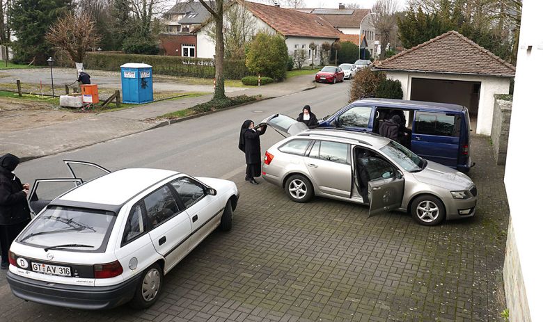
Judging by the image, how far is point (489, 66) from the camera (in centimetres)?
1841

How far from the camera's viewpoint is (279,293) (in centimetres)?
680

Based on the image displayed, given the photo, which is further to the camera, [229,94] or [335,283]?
[229,94]

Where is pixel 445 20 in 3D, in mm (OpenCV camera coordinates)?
(10215, -8237, 29000)

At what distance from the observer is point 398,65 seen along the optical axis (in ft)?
64.5

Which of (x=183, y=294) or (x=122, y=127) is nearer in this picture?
(x=183, y=294)

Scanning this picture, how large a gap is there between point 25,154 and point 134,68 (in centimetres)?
1003

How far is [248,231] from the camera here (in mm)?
8992

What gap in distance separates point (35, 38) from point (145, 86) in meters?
32.7

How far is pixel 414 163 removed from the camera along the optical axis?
10.0m

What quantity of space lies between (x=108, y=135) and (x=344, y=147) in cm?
1086

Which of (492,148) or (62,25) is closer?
(492,148)

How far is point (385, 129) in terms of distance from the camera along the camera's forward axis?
12.1 m

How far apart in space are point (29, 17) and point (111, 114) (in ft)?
121

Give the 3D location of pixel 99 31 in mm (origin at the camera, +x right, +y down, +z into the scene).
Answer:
(-19584, -14778, 56500)

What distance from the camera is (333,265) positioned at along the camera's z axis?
7703 mm

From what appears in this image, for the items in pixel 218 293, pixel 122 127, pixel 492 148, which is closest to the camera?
pixel 218 293

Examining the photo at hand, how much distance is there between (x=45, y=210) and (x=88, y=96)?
58.0 feet

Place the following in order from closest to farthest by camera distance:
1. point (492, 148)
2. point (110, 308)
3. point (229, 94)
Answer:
point (110, 308)
point (492, 148)
point (229, 94)

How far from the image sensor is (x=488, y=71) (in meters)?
18.1

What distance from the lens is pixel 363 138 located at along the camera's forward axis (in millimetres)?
10242

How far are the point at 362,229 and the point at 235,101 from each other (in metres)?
17.7

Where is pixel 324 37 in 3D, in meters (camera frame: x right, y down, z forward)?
(5.45, -12.84, 51.31)
